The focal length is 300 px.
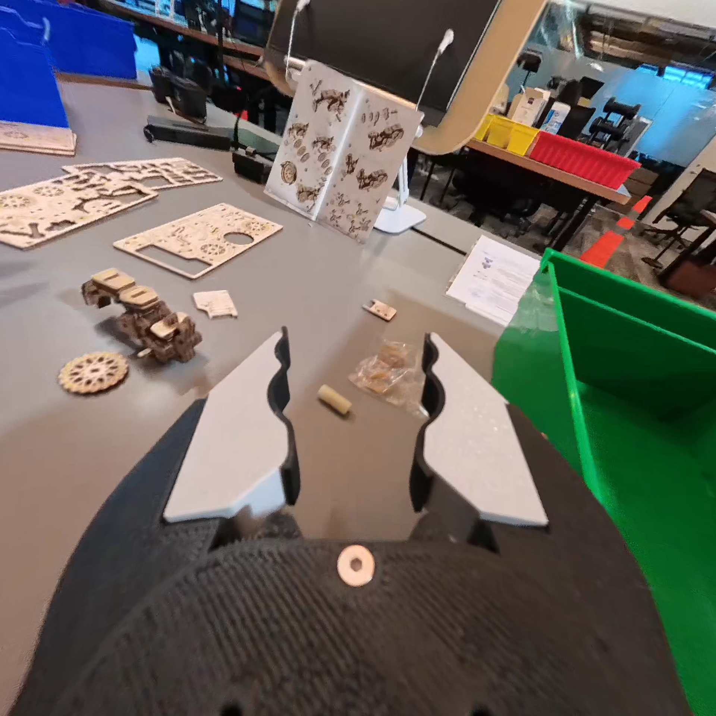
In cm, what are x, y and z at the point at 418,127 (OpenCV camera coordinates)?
(7.5, -28.3, 36.9)

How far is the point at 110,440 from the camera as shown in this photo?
0.545ft

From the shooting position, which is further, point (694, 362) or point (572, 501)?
point (694, 362)

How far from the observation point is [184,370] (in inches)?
8.21

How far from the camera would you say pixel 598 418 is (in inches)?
10.93

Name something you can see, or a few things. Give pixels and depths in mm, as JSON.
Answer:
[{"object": "white printed paper sheet", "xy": [500, 279], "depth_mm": 450}, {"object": "green plastic bin", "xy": [635, 387], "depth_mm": 296}]

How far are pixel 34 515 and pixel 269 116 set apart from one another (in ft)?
9.53

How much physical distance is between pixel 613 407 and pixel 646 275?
4293mm

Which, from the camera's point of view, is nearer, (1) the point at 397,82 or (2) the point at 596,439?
(2) the point at 596,439

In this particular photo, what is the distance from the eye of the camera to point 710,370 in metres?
0.26

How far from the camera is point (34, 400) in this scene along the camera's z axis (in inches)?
6.74

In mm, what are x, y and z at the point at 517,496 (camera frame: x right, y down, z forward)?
(34, 30, 64)

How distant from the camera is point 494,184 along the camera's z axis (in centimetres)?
194.9

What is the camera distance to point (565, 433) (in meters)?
0.12

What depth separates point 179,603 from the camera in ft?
0.15

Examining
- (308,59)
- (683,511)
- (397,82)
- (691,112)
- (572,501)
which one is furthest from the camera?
(691,112)

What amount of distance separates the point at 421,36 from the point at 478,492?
1.639 ft

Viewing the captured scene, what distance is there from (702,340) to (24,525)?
47.3cm
